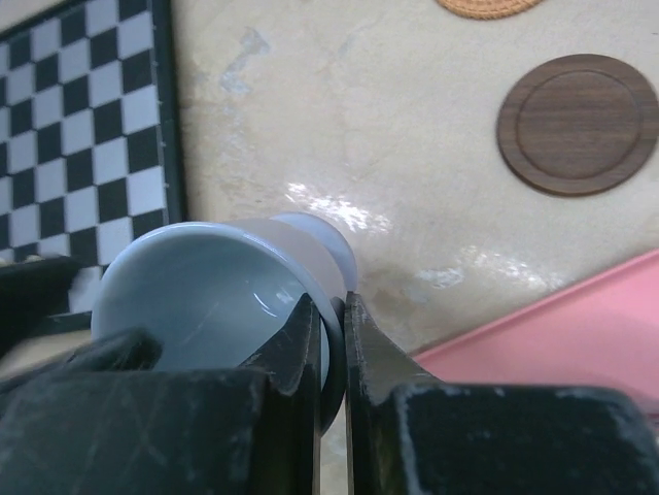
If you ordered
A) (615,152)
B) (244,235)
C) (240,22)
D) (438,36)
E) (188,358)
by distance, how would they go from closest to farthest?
(244,235), (188,358), (615,152), (438,36), (240,22)

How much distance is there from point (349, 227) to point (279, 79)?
0.136 m

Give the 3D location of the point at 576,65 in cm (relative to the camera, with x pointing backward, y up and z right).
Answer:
(-25.0, 11.7, 14.9)

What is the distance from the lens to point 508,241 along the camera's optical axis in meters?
0.259

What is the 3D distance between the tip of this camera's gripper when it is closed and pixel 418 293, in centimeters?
13.7

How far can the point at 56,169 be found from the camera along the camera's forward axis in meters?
0.367

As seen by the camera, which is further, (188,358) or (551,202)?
(551,202)

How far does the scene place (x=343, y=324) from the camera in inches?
4.86

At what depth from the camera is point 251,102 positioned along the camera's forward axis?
33.1 cm

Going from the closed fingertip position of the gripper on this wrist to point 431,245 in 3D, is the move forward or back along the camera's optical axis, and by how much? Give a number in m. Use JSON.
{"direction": "forward", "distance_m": 0.124}

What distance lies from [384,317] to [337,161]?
0.119m

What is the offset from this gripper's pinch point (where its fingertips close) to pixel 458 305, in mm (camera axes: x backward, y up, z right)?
(-115, -16, 80)

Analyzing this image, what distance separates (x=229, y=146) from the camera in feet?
1.096

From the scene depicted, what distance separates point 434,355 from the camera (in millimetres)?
262

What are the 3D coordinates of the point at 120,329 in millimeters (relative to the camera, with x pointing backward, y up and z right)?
(-139, -26, -75)

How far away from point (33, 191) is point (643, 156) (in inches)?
19.02

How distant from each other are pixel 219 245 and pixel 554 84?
23.2 centimetres

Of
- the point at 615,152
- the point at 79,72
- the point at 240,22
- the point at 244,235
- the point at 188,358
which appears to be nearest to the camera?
the point at 244,235

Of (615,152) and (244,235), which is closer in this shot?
(244,235)

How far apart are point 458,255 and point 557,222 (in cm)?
6.3

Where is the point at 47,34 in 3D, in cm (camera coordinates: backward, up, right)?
(-38.9, 21.2, -28.1)

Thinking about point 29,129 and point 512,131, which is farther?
point 29,129

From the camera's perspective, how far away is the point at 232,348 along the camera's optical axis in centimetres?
17.5

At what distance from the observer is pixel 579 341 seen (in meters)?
0.239

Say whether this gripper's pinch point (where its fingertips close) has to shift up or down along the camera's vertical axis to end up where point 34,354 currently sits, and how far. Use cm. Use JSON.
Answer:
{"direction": "down", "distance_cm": 7.7}

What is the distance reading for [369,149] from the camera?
29.5cm

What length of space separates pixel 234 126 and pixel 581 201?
26.2 centimetres
